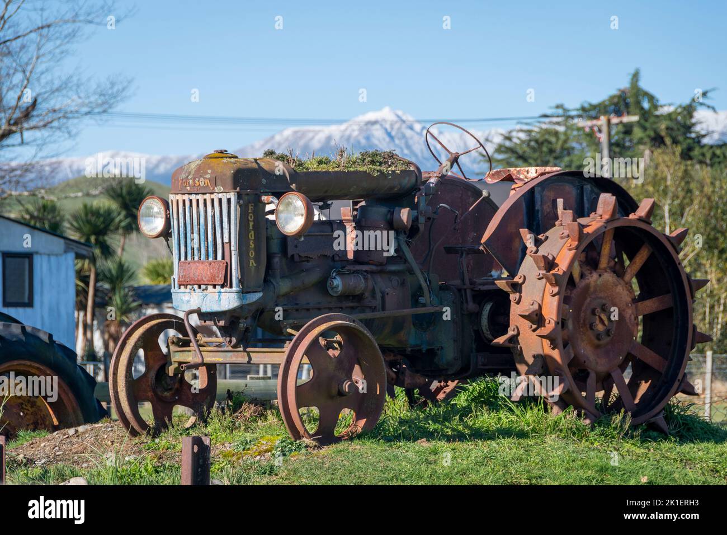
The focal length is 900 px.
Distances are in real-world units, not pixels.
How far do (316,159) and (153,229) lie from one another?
1662mm

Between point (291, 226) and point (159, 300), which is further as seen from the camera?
point (159, 300)

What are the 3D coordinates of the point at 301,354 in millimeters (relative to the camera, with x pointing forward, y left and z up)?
(7035, 485, -683)

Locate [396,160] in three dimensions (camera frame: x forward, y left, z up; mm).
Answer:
(8938, -326, 1068)

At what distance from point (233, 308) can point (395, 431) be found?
180 centimetres

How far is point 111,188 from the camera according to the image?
29.1m

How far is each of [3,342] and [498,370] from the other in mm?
4948

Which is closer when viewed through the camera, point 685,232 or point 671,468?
point 671,468

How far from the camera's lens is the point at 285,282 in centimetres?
771

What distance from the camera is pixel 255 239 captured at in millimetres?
7504

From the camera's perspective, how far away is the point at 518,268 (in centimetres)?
916

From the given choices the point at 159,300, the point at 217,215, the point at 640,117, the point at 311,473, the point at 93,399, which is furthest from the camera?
the point at 640,117

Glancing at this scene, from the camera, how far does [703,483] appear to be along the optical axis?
6.91 m

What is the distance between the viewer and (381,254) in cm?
854

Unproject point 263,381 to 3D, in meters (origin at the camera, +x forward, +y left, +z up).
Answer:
(11.27, 1.25, -1.44)

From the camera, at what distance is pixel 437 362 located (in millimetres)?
9172

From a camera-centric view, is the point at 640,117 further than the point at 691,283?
Yes

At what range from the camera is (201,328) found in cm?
910

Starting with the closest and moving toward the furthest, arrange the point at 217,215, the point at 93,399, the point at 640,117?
the point at 217,215, the point at 93,399, the point at 640,117

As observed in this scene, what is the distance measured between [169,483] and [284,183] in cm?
281

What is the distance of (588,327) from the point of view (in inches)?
342

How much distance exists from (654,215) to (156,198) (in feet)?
72.5

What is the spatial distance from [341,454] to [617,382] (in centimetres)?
342
